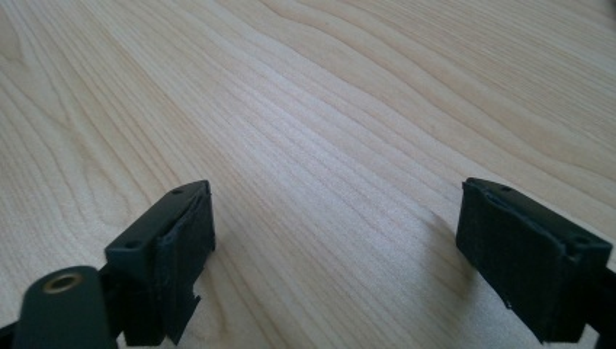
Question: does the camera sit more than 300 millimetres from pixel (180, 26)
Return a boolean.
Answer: false

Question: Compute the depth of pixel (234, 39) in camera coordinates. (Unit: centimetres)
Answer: ~14.9 centimetres

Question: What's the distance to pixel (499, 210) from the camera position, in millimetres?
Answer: ~74 millimetres

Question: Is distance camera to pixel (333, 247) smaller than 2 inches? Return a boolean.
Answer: false

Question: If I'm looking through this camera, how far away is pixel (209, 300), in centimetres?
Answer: ~9.4 centimetres

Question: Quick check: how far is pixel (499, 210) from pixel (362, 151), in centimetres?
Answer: ~5.4 centimetres

